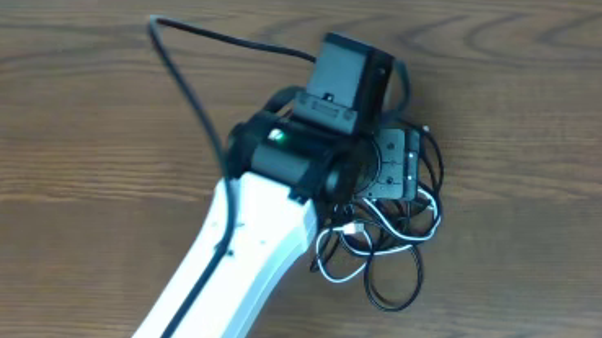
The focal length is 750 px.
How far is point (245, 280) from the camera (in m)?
0.462
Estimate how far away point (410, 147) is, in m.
0.703
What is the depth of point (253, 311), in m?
0.488
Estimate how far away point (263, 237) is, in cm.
47.5
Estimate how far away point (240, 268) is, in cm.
46.4
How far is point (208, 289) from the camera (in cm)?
45.4
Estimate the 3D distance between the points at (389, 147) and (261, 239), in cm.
23.5
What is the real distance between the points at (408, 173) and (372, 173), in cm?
5.2
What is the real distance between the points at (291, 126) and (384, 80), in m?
0.102
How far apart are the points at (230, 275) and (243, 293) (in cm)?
1.4
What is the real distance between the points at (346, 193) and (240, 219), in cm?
9.7
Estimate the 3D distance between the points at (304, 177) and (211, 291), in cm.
9.9
